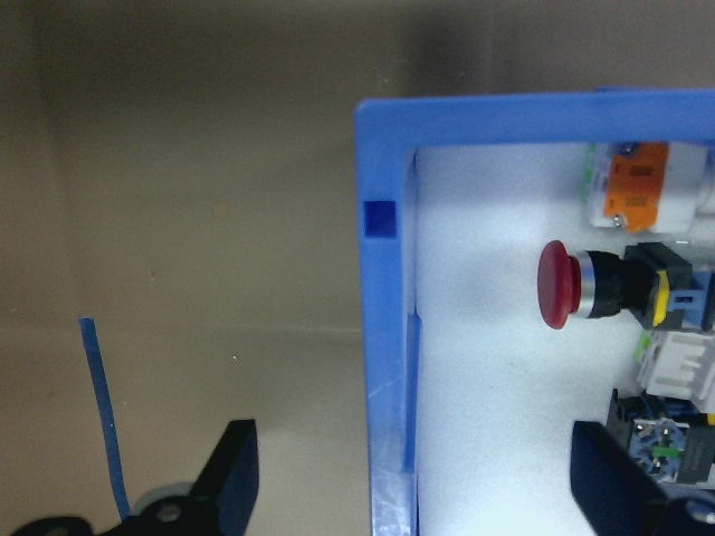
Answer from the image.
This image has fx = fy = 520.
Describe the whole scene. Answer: A blue-rimmed bin with a white bottom sits on a brownish surface and holds several electrical-looking parts along its right side. A strip of blue tape is stuck to the surface on the left. Two dark gripper fingers reach in from the bottom of the view.
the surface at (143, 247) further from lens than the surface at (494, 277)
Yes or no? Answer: yes
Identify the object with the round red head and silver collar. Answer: It is a red mushroom-head push button, like an emergency stop button.
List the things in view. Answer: There is a blue bin, a red push button, an orange and white part, other electrical-looking parts, a strip of blue tape and two dark gripper fingers.
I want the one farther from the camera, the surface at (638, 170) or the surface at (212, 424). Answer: the surface at (212, 424)
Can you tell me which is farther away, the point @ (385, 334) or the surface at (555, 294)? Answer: the surface at (555, 294)
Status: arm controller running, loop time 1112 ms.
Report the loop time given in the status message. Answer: The loop time is 1112 ms.
